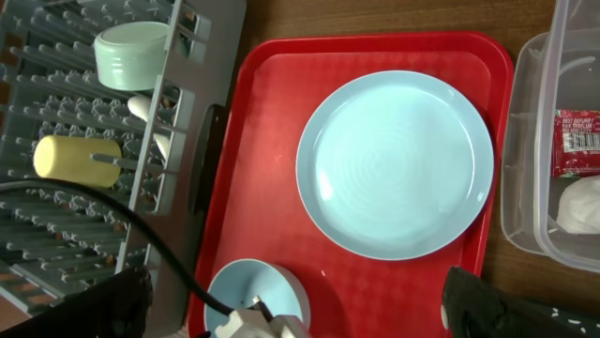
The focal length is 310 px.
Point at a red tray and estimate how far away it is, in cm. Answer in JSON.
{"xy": [376, 297], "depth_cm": 29.8}
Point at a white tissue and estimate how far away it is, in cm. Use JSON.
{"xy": [577, 220], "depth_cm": 21.7}
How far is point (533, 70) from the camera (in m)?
0.261
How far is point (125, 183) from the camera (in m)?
0.449
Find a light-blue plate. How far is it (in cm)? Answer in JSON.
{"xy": [395, 161], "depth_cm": 30.6}
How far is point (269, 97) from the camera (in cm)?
38.5
